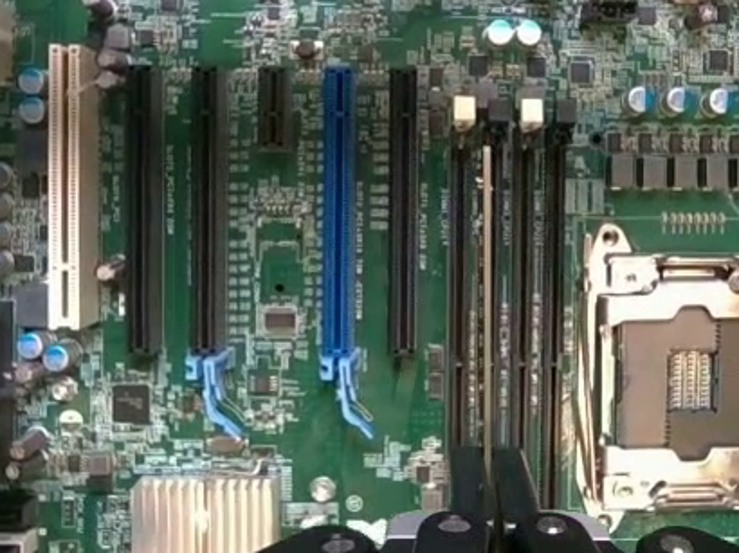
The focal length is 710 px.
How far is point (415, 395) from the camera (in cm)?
23.4
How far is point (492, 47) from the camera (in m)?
0.232
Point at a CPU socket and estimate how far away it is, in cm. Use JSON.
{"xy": [691, 355], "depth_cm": 23.6}
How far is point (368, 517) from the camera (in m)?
0.234
